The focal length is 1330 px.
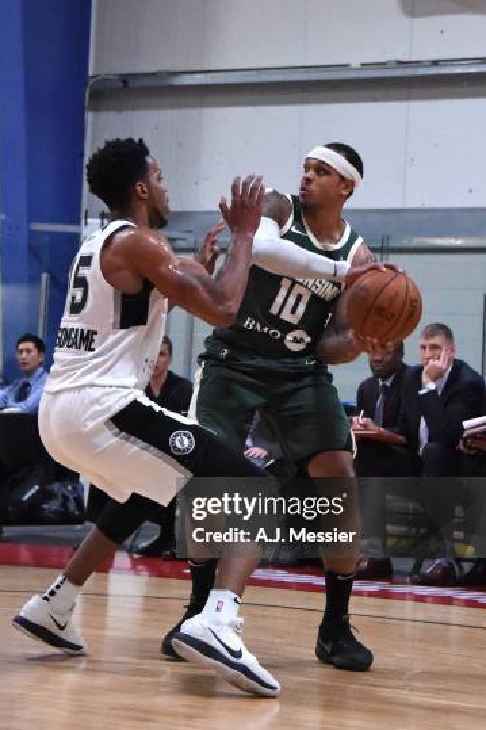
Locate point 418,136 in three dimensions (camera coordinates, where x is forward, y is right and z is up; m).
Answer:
(12.47, 1.65, 2.14)

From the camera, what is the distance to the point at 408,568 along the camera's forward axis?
29.8ft

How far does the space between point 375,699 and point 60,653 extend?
1329mm

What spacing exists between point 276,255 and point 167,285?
715mm

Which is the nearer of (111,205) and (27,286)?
(111,205)

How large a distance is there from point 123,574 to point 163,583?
1.39 ft

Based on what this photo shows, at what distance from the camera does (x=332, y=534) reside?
5.13m

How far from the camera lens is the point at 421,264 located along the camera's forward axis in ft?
37.7

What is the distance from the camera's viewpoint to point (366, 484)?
8900 mm

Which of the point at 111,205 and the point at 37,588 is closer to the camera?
the point at 111,205

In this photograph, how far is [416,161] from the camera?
12471 mm

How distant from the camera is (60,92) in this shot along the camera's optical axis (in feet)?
45.1

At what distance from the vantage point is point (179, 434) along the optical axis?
14.5 ft

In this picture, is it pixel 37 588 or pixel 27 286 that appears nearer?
pixel 37 588

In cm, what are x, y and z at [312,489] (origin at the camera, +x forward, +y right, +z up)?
(531, 28, -50)

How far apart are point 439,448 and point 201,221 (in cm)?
548

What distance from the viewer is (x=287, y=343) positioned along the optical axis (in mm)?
5220

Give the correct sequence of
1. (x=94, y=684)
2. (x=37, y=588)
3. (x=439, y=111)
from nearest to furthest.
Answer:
(x=94, y=684), (x=37, y=588), (x=439, y=111)

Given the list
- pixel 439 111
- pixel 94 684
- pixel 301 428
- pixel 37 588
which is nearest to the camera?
pixel 94 684

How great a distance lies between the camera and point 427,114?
490 inches

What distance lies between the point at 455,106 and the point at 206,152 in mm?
2645

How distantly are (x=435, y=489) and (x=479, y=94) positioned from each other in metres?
5.02

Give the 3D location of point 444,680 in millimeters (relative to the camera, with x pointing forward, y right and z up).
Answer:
(4814, 732, -1144)
